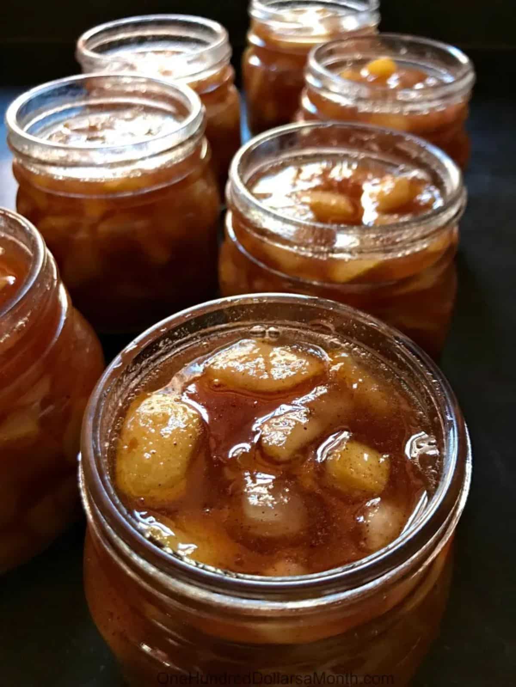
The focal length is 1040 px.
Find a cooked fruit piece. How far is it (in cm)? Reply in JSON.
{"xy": [263, 366], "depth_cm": 20.9}
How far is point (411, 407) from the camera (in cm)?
20.5
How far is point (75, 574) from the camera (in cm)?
23.0
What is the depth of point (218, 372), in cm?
21.0
